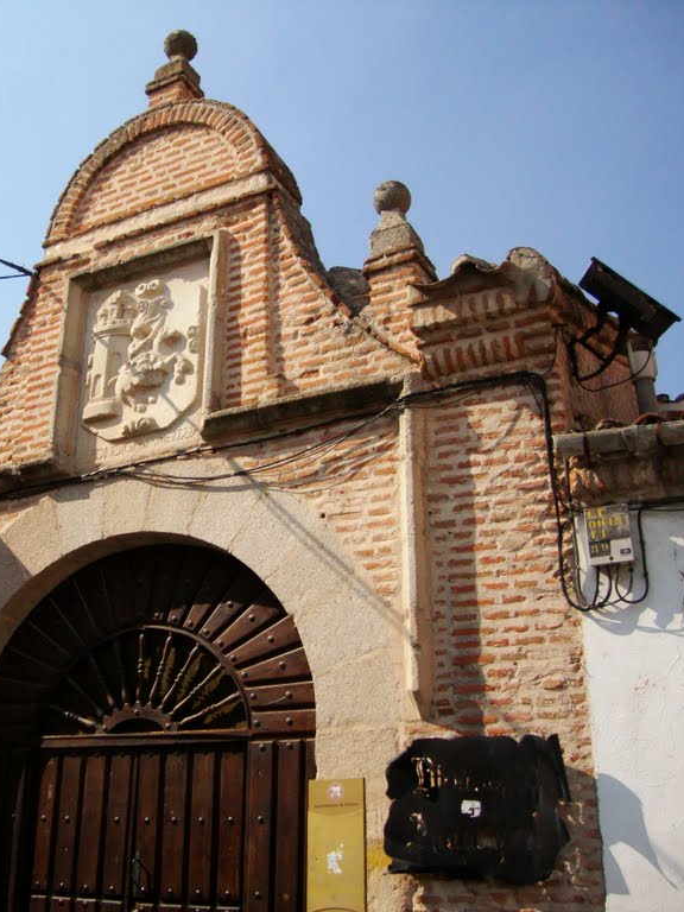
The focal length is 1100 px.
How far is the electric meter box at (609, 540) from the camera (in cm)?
491.0
